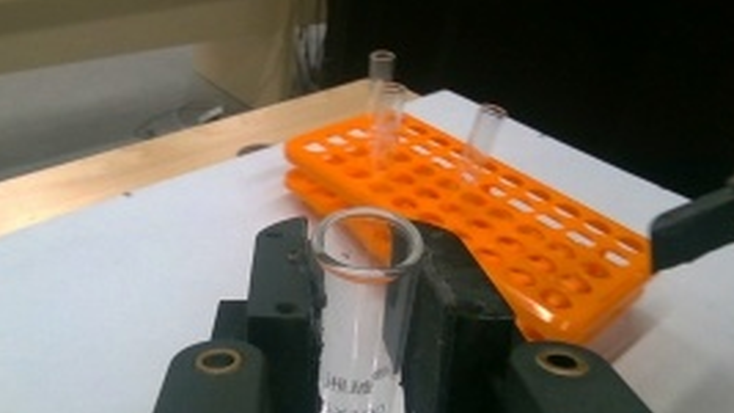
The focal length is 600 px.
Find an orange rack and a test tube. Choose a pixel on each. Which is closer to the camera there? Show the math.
Orange rack: pixel (564, 260), depth ≈ 35.2 cm
Test tube: pixel (367, 240), depth ≈ 10.3 cm
Depths: 10.3 < 35.2
Answer: test tube
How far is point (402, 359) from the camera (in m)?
0.097
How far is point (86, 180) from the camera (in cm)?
50.1
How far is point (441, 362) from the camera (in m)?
0.081
